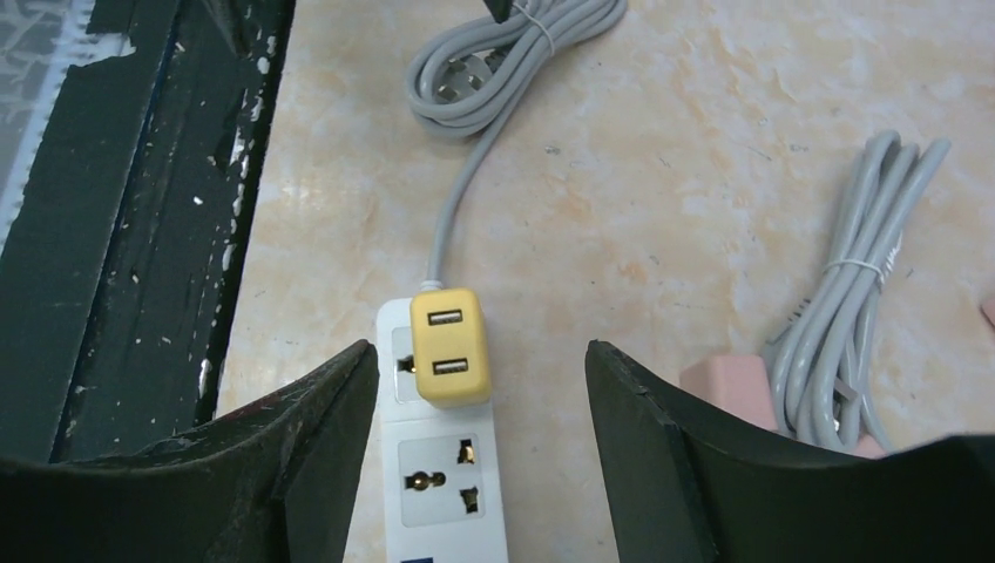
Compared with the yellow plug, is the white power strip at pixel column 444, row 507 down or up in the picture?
down
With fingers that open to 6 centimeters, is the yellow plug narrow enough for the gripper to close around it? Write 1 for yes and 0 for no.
1
